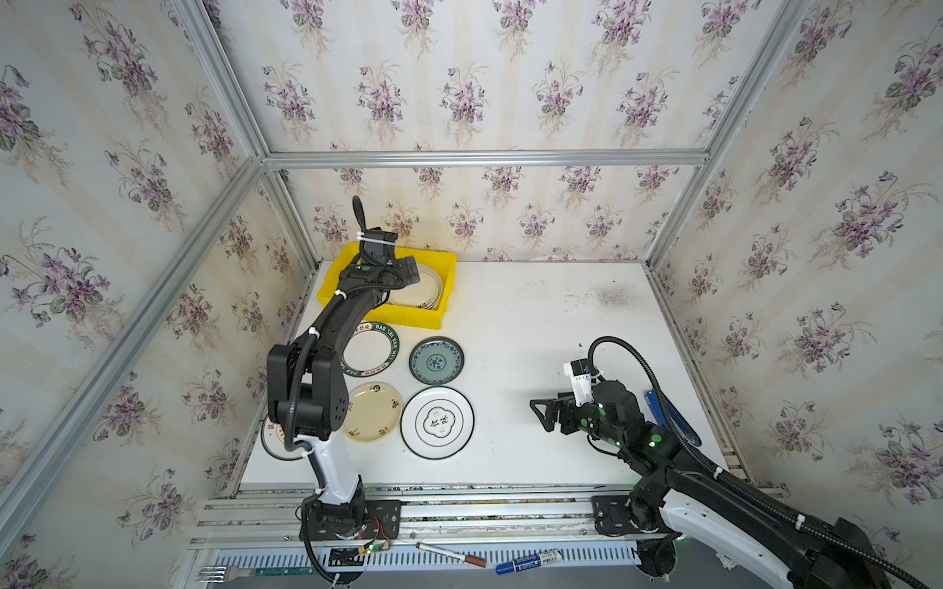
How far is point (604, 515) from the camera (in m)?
0.744
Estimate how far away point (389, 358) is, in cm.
98.0
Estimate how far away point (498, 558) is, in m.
0.706
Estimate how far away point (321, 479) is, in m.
0.570
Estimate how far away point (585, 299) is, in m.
1.145
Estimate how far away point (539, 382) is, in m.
0.961
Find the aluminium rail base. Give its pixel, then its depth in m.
(488, 524), 0.740 m
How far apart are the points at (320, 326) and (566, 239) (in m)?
0.917
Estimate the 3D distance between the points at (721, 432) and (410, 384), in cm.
79.0
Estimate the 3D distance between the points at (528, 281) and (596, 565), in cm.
75.8
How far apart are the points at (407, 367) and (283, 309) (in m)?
0.444
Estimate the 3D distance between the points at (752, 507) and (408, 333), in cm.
81.3
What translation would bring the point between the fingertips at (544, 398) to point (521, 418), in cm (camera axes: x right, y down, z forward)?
-4.6, 6.2, 5.2
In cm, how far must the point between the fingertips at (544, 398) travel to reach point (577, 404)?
10.5
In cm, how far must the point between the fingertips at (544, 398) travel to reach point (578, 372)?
12.9
